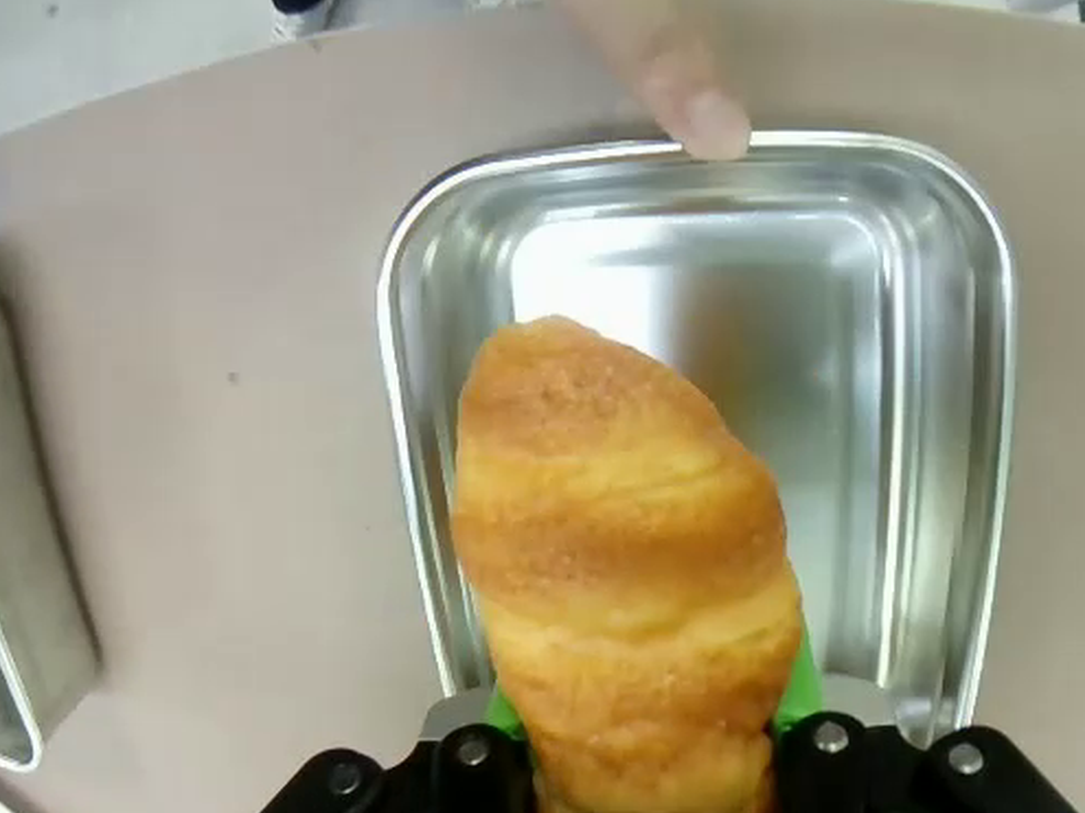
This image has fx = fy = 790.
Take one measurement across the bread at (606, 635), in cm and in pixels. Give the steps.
Physical span ≈ 4.4 cm
Endpoints: (492, 660), (799, 594)
Span in the image = √((799 - 492)² + (660 - 594)²) = 314 px
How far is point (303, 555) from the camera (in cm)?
23.5
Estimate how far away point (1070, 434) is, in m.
0.205
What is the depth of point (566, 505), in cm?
9.8
